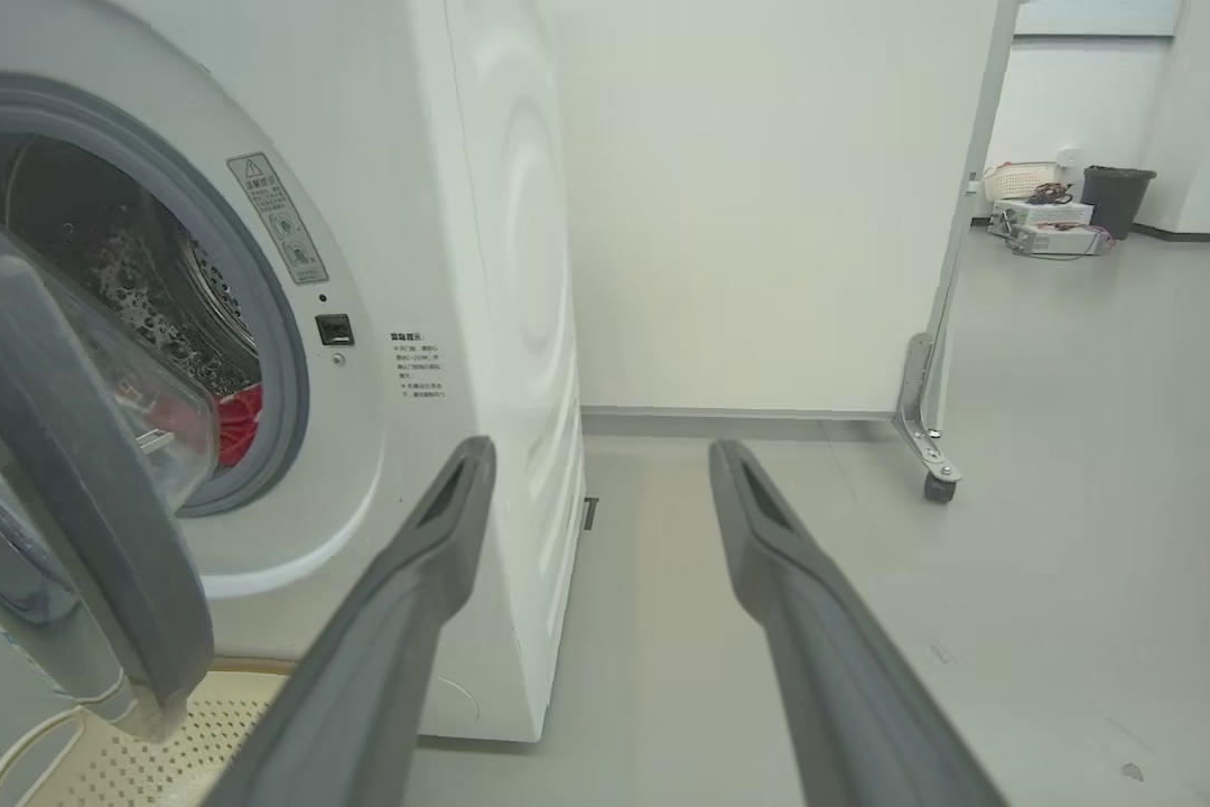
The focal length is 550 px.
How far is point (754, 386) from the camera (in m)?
0.988
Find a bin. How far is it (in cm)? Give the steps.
Location: (1113, 196)
Edges: (1084, 182), (1139, 207)
Apparent size = √((1139 − 1084)² + (207 − 182)²) = 60 px
Physical size ≈ 26.5 cm
Distance from the camera = focal length × physical size / apparent size = 550 × 26.5 / 60 = 242.9 cm
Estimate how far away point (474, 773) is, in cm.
54.6
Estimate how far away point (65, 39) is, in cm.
28.0
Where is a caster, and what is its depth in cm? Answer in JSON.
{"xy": [940, 489], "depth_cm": 85.6}
